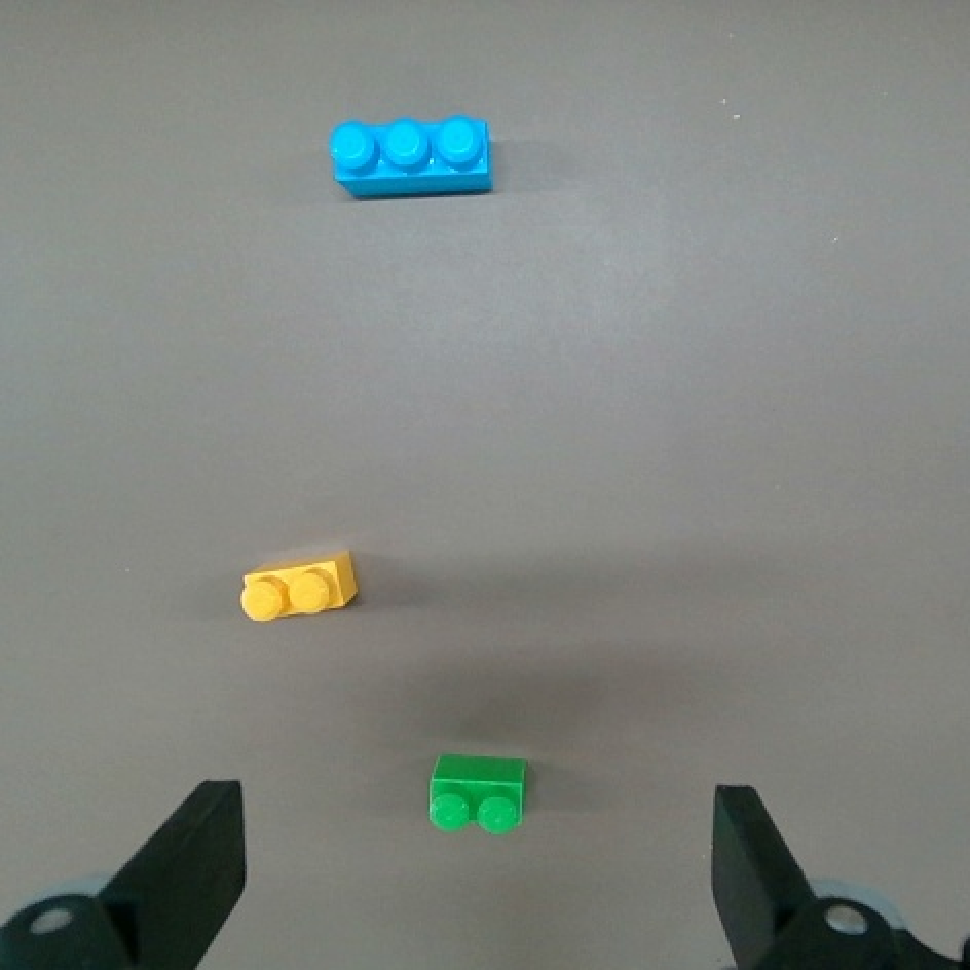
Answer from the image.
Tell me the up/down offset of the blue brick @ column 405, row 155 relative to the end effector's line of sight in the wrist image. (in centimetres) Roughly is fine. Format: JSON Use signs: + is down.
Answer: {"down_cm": -24}
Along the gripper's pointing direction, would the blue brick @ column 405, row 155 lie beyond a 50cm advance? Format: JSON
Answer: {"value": false}
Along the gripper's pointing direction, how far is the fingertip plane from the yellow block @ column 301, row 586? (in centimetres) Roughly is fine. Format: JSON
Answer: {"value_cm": 34}
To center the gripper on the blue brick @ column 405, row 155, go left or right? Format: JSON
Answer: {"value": "left"}
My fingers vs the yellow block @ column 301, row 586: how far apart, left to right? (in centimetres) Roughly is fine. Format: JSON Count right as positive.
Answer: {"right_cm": -14}
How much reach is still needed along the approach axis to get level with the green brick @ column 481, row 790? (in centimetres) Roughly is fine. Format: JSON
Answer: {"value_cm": 36}
